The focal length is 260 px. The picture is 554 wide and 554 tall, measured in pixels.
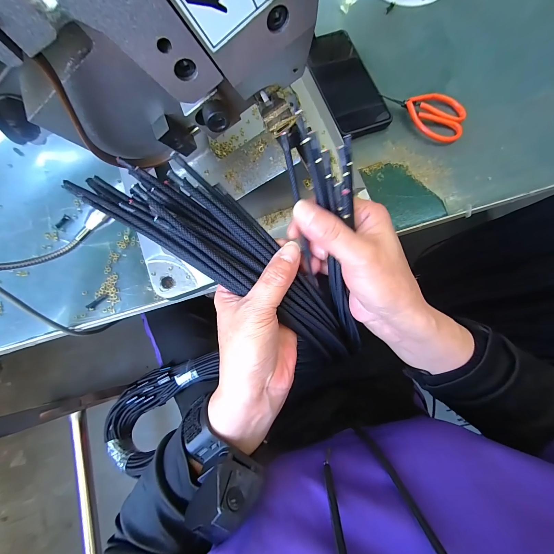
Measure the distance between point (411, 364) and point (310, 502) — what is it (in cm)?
13.1

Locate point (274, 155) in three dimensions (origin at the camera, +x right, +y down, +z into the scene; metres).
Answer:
(-0.002, -0.105, 0.227)

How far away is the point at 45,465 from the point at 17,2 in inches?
55.21

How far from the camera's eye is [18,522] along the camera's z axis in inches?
36.15

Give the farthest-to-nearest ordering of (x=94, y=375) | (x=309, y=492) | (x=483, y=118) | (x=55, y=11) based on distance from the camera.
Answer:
1. (x=94, y=375)
2. (x=483, y=118)
3. (x=309, y=492)
4. (x=55, y=11)

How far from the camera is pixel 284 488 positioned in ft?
0.556

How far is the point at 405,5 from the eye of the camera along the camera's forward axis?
1.337ft

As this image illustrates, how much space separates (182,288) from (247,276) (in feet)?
0.457

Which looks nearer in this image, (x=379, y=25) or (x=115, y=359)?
(x=379, y=25)

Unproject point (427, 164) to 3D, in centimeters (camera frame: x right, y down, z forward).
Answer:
(19.8, -14.8, 34.6)

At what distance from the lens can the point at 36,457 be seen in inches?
38.22

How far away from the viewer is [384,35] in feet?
1.297

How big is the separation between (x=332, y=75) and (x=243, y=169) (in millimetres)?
245

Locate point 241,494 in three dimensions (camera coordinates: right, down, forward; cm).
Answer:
(-2.1, 12.7, 15.4)

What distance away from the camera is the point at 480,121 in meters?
0.361

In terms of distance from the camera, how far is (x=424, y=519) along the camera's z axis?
0.448 feet

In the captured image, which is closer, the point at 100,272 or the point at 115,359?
the point at 100,272

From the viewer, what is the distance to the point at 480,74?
372 mm

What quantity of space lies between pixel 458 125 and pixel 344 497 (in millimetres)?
440

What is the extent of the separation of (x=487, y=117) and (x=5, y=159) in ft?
2.110

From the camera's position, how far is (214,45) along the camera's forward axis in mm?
116

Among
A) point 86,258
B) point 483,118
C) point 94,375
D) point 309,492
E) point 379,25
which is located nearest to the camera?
point 309,492

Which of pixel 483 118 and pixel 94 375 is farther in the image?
pixel 94 375
